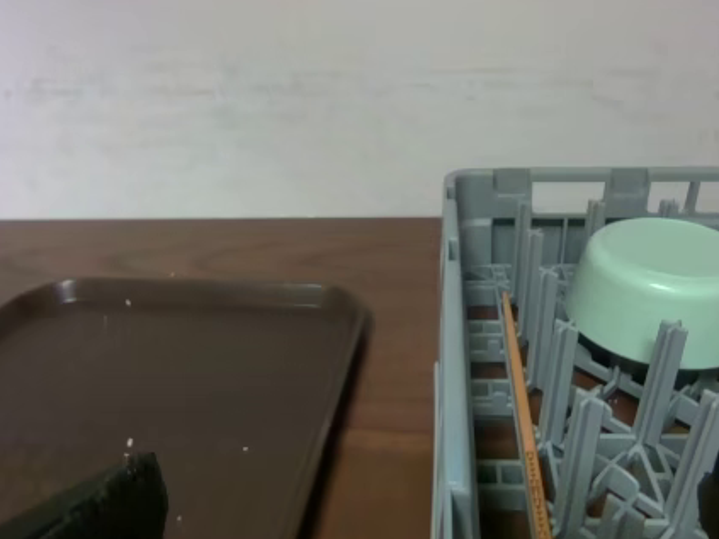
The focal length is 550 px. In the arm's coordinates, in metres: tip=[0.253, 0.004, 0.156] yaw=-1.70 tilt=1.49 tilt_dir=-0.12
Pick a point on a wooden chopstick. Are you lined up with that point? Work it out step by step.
Wooden chopstick: pixel (537, 507)
Where the gripper would land if lowered straight down: below the image
Offset right in the image ≈ 0.046 m
Offset up in the image ≈ 0.114 m
Image right, in the arm's axes = (cos(yaw), sin(yaw)) = (cos(-1.70), sin(-1.70)) = (-0.129, -0.992)
Image up, in the arm's axes = (-sin(yaw), cos(yaw)) = (0.992, -0.129)
Move = offset right · image right + offset up · image up = 0.046 · (-0.129, -0.992) + 0.114 · (0.992, -0.129) = (0.107, -0.060) m
Goal = tip + move = (0.253, 0.004) + (0.107, -0.060) = (0.360, -0.056) m
Length of the move = √(0.107² + (-0.060)²) = 0.123 m
Lined up (within 0.02 m)? 0.123 ≥ 0.02, so no
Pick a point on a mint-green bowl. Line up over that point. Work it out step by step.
Mint-green bowl: pixel (665, 271)
Where the gripper would land if lowered straight down: below the image
Offset right in the image ≈ 0.127 m
Offset up in the image ≈ 0.207 m
Image right, in the arm's axes = (cos(yaw), sin(yaw)) = (cos(-1.70), sin(-1.70)) = (-0.129, -0.992)
Image up, in the arm's axes = (-sin(yaw), cos(yaw)) = (0.992, -0.129)
Move = offset right · image right + offset up · image up = 0.127 · (-0.129, -0.992) + 0.207 · (0.992, -0.129) = (0.189, -0.153) m
Goal = tip + move = (0.253, 0.004) + (0.189, -0.153) = (0.442, -0.149) m
Length of the move = √(0.189² + (-0.153)²) = 0.243 m
Lined up to begin with (within 0.02 m)? 0.243 ≥ 0.02, so no
